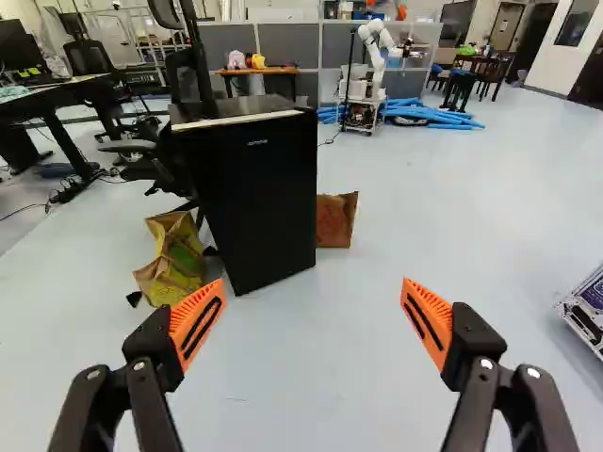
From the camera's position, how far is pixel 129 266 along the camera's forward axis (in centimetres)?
129.9

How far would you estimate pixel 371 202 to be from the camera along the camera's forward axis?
178.3cm

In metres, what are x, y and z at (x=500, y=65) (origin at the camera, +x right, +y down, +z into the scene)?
(3.799, -3.437, 4.344)

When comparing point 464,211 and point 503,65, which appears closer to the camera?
point 464,211

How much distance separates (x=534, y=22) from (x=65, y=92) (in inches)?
381.24

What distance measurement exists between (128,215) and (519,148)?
416.2cm

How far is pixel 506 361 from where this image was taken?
0.917 meters

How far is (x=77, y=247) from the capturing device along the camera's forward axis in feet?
4.676

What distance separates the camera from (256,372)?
2.891 ft

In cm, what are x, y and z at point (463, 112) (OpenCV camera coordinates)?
(236.8, -193.7, 345.5)

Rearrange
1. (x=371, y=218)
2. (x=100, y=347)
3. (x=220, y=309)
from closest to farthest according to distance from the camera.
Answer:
(x=220, y=309), (x=100, y=347), (x=371, y=218)

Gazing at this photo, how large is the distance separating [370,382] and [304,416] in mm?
273

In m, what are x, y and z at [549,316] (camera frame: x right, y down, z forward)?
(1.159, 0.392, 1.055)

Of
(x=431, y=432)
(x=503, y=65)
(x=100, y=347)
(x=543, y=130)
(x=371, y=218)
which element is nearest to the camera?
(x=431, y=432)

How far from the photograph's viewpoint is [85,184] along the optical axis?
2002 mm

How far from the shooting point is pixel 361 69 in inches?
108.42

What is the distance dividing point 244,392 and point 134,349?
911 mm

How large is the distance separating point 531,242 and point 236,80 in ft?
12.536

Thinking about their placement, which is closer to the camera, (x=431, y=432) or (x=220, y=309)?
(x=220, y=309)

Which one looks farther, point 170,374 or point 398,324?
point 398,324

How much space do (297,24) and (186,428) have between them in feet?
12.687

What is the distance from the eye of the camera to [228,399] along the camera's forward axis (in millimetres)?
813

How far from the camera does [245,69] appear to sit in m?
2.711
